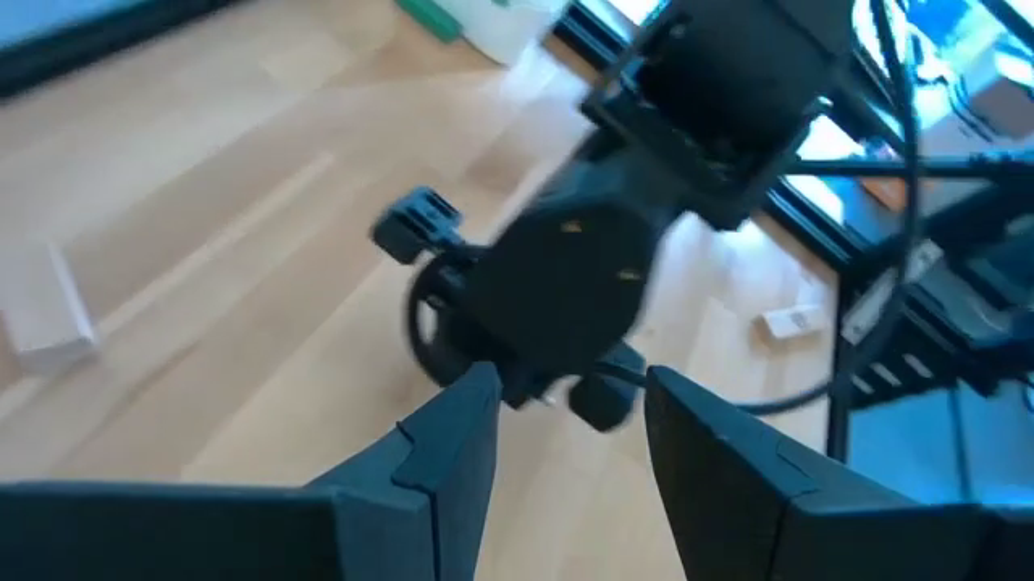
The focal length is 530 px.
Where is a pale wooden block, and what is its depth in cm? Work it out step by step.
Pixel: (49, 323)
Edge pixels: (17, 248), (64, 366)
Size in the image = sqrt((64 - 17)**2 + (366 - 248)**2) = 127 px
Actual size ~ 6.8 cm
Depth = focal length * actual size / size in the image = 530 * 6.8 / 127 = 28.4 cm
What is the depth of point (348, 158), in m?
0.442
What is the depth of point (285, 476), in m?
0.312
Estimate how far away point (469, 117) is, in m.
0.537
